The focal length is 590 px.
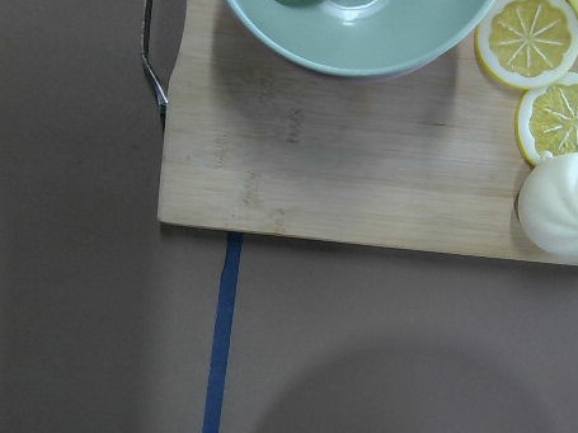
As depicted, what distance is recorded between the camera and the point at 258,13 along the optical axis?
0.278 metres

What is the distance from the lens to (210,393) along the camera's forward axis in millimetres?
348

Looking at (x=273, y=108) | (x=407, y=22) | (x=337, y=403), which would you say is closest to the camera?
(x=407, y=22)

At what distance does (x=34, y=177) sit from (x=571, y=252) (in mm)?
301

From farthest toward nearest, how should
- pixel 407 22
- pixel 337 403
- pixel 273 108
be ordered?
pixel 337 403, pixel 273 108, pixel 407 22

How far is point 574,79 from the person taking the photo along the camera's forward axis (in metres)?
0.330

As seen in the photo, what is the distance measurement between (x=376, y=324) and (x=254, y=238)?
89 mm

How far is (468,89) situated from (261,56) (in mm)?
119

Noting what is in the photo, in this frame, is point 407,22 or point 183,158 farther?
point 183,158

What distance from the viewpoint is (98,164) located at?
337mm

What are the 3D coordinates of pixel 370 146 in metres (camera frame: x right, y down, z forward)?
(0.046, -0.040, 0.331)

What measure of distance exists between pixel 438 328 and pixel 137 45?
24.1cm

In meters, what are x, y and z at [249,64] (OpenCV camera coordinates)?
(-0.022, -0.085, 0.324)

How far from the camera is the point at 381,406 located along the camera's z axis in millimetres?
352

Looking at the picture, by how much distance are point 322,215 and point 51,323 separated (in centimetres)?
16.8

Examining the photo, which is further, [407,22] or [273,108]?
[273,108]

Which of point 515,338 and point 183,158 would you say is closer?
point 183,158

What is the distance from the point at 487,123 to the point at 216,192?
0.522 ft

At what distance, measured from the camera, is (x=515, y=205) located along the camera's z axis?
336mm

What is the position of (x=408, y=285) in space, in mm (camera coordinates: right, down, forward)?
(71, 41, 347)

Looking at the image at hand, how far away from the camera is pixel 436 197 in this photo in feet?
1.098

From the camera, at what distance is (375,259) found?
345 millimetres

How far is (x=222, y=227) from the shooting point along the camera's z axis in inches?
13.05
